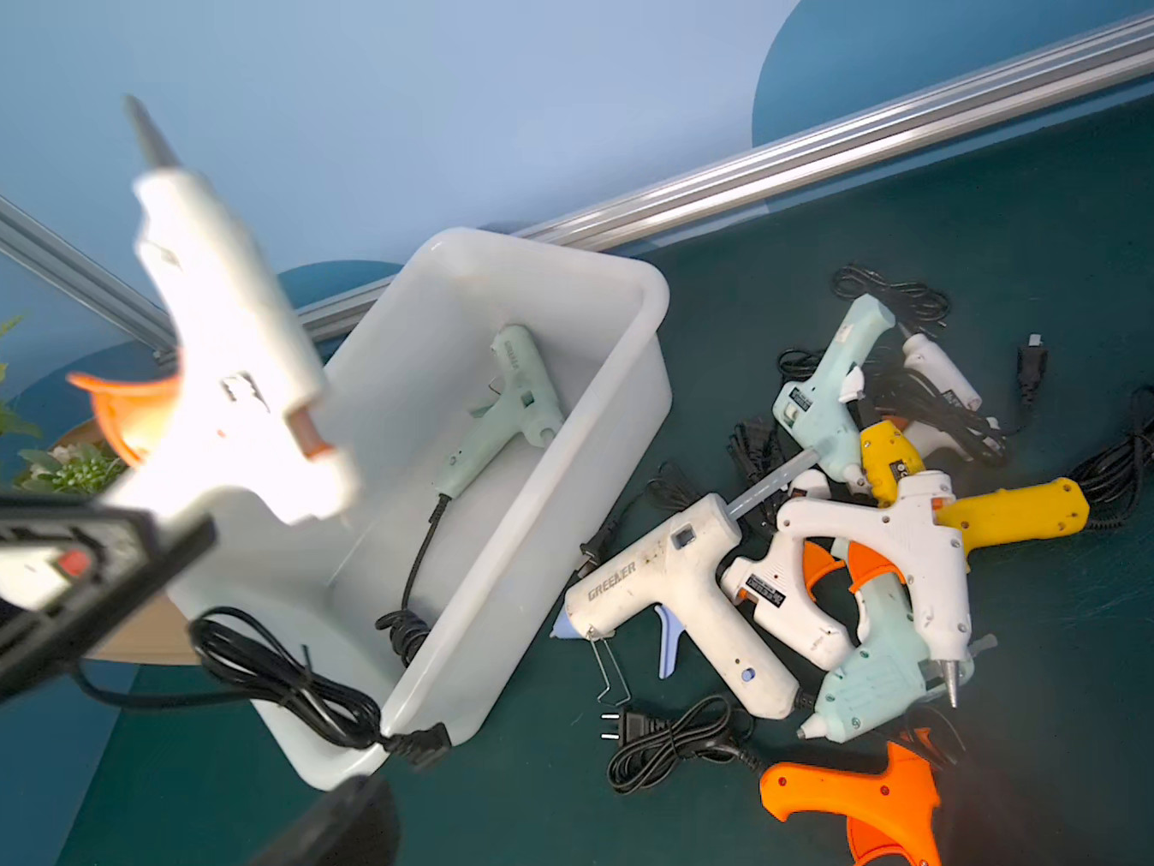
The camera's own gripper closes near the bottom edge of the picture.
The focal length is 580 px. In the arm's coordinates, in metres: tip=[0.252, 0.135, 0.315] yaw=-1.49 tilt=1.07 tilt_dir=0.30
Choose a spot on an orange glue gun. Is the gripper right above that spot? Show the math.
Orange glue gun: at (890, 801)
Going straight down, the gripper lands at: (845, 863)
Error right in the picture: about 0.030 m
Error up in the picture: about 0.029 m
Picture right, in the arm's axes = (cos(yaw), sin(yaw)) = (cos(-1.49), sin(-1.49)) = (0.081, -0.997)
Picture up, in the arm's axes = (-sin(yaw), cos(yaw)) = (0.997, 0.081)
Move = error right * picture right + error up * picture up = 0.030 * (0.081, -0.997) + 0.029 * (0.997, 0.081) = (0.031, -0.028) m
Goal = tip + move = (0.252, 0.135) + (0.031, -0.028) = (0.283, 0.107) m
Distance to move = sqrt(0.031^2 + (-0.028)^2) = 0.042 m
Lined up (within 0.02 m)? 0.042 >= 0.02, so no
